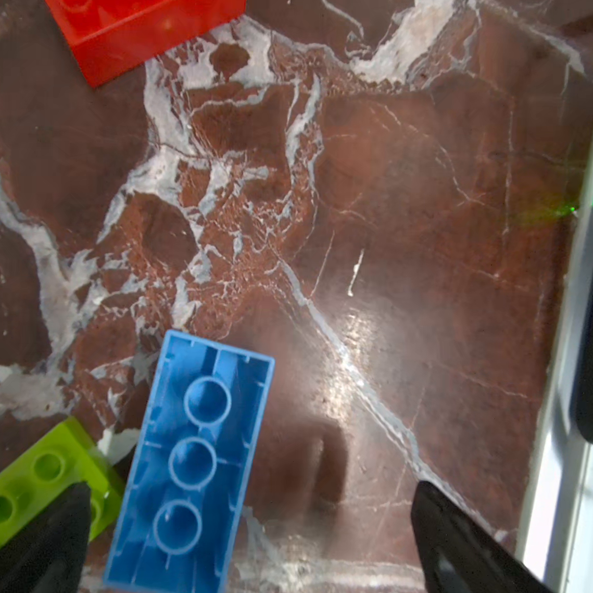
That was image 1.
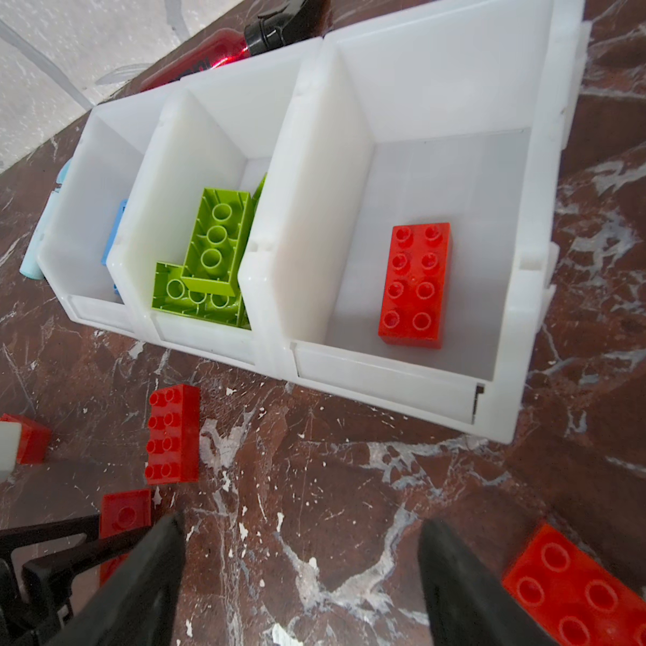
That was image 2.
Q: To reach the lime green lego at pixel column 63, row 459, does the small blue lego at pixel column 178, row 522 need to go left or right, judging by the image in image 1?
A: left
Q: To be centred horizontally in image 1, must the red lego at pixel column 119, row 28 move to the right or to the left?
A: right
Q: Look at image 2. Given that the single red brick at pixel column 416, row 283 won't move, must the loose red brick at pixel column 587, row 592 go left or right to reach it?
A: left
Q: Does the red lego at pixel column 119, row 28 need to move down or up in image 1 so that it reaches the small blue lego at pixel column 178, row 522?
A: down
